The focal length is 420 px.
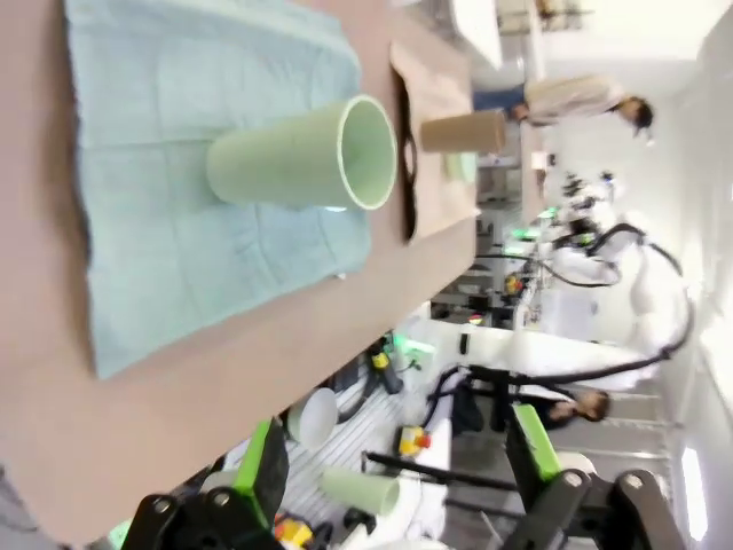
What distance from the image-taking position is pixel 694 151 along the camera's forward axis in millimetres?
3346

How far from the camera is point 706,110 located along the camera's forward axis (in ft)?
9.761

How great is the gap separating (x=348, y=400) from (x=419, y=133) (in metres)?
0.593

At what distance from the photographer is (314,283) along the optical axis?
0.537 meters

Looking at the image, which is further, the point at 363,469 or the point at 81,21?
the point at 363,469

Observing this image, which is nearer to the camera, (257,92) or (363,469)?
(257,92)

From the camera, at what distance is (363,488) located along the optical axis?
79.0 centimetres

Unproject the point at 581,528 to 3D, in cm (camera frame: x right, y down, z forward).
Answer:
(5.6, 6.4, 8.4)

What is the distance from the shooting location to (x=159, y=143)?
0.312 metres

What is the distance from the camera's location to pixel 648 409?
3.862 m

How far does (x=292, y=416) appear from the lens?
677 millimetres

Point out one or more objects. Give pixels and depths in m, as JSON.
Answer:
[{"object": "pale green cup", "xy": [305, 154], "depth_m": 0.287}, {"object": "green mat", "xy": [173, 229], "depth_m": 0.335}]

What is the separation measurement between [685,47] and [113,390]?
4.949 metres

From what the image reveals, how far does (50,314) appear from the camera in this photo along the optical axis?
24.6cm

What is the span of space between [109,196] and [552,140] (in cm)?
491.3

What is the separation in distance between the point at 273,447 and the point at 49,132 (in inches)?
11.07

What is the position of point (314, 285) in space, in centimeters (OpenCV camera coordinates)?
(-6.6, 0.6, 53.7)
